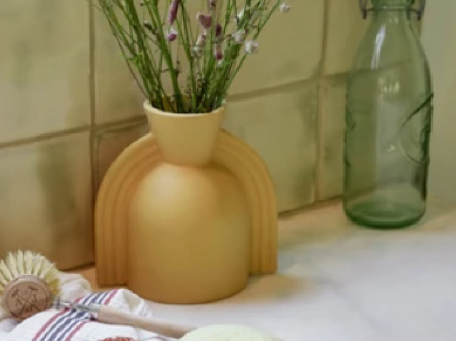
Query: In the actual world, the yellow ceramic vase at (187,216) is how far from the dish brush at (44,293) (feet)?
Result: As the crow flies, the yellow ceramic vase at (187,216) to the dish brush at (44,293) is 0.6 ft.
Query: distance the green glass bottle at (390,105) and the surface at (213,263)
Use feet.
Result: Measured in 3D, the distance from the green glass bottle at (390,105) to the surface at (213,263) is 1.1 ft.
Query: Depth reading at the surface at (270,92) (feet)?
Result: The camera sees the surface at (270,92) at a depth of 6.6 ft.
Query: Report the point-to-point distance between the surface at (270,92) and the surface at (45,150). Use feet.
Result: The distance from the surface at (270,92) to the surface at (45,150) is 1.0 ft.
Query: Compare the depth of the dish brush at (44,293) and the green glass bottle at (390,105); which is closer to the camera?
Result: Looking at the dish brush at (44,293) and the green glass bottle at (390,105), the camera sits closer to the dish brush.
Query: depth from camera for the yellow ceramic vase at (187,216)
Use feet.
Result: Seen from the camera, the yellow ceramic vase at (187,216) lies at a depth of 5.9 ft.
